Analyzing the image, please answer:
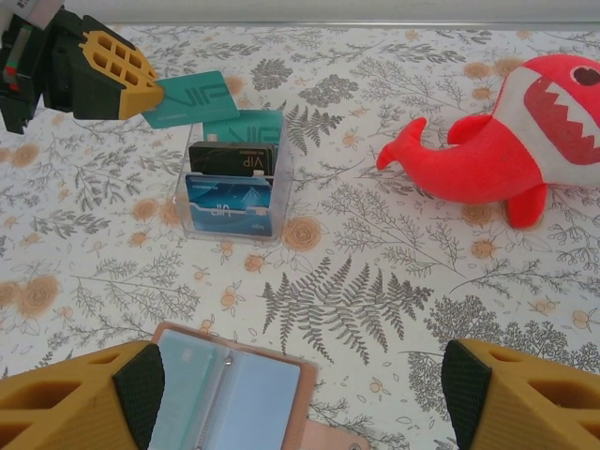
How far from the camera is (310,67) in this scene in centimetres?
49.7

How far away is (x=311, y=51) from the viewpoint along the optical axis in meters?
0.513

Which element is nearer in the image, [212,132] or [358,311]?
[358,311]

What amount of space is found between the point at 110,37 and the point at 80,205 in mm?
239

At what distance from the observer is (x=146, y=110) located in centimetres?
32.0

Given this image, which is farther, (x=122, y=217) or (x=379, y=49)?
(x=379, y=49)

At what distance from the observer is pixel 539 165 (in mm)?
313

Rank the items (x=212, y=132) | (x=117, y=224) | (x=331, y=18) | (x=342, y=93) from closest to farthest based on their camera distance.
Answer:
(x=212, y=132), (x=117, y=224), (x=342, y=93), (x=331, y=18)

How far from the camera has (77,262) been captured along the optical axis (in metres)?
0.407

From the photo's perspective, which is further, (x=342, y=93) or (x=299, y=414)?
(x=342, y=93)

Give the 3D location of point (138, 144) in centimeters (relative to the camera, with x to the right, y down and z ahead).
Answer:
(-21.1, -10.3, 47.8)

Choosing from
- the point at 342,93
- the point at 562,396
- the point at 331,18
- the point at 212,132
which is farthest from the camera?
the point at 331,18

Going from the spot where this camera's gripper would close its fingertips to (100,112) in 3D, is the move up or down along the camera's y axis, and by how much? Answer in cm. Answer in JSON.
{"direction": "up", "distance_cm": 12.2}

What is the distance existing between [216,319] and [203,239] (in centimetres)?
8.9

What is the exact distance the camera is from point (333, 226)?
38.2 centimetres

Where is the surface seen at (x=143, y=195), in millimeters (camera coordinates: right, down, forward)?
(-187, -34, 437)

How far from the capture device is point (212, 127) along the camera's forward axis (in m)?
0.387

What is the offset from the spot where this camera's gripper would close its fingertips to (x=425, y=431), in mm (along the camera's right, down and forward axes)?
(96, 128, 193)

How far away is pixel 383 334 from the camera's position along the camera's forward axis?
32.5 centimetres

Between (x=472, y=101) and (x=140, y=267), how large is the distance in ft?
1.379

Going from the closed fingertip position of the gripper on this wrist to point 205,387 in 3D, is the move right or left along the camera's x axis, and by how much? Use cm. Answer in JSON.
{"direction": "left", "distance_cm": 8.3}

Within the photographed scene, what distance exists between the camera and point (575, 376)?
71 millimetres

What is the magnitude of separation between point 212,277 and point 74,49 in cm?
22.3

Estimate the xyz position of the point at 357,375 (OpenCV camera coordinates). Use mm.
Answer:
(48, 128, 312)

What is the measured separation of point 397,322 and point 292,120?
0.887 feet

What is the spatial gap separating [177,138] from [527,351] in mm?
441

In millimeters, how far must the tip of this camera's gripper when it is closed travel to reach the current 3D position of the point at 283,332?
254
